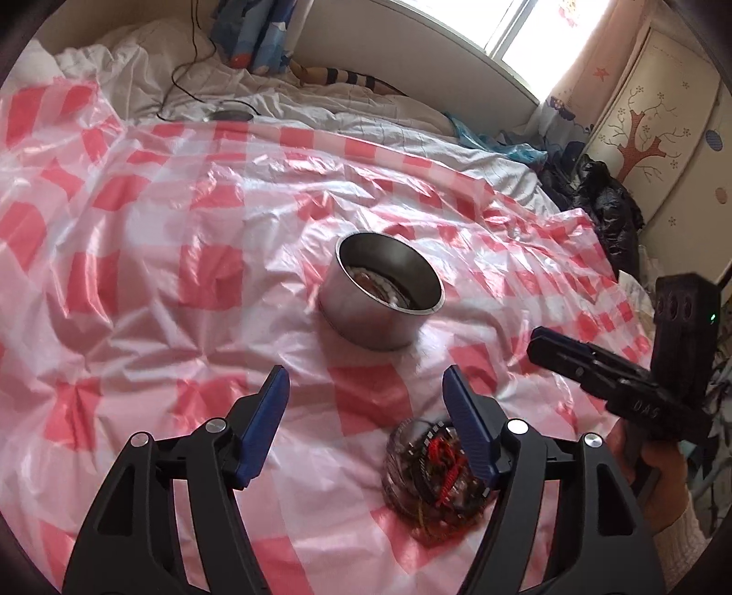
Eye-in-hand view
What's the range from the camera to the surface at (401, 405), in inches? 7.7 inches
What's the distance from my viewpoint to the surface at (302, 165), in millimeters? 351 millimeters
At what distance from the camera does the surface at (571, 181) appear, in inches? 37.8 inches
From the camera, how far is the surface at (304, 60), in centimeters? 67.4 centimeters
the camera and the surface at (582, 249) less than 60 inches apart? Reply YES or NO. YES
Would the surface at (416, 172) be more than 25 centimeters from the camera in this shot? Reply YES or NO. YES
